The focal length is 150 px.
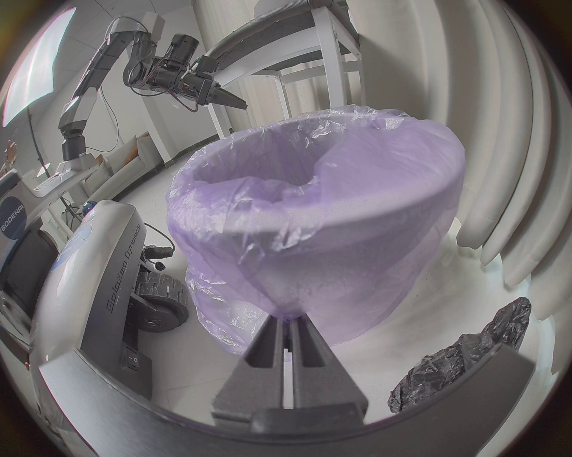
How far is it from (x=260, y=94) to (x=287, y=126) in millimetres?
942

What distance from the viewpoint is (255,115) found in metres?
1.032

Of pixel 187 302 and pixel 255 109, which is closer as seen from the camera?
pixel 187 302

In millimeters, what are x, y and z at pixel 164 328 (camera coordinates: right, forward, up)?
(-234, 217, -193)

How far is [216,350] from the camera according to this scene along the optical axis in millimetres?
211

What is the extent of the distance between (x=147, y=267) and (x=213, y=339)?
0.598 ft

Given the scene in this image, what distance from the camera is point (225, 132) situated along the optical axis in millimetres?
430

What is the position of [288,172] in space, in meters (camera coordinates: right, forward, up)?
(0.005, 0.238, 0.090)

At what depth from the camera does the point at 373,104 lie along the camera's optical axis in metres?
0.290

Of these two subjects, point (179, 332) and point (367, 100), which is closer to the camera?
point (179, 332)

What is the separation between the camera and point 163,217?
655 millimetres

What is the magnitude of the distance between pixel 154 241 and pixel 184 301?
0.426 meters

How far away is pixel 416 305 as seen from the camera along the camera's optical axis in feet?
0.625

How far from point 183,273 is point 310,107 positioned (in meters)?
0.812

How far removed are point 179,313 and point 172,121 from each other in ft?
9.110

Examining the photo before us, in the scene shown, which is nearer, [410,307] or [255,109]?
[410,307]

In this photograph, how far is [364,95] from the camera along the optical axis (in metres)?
0.284

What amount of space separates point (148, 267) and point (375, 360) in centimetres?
40.8

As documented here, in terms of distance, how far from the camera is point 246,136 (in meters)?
0.178

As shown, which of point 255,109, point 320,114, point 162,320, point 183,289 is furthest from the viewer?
point 255,109

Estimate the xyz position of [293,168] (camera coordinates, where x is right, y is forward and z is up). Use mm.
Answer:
(13, 236, 95)

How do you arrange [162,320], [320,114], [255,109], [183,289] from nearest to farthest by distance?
[320,114] → [162,320] → [183,289] → [255,109]

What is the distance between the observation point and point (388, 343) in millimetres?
168
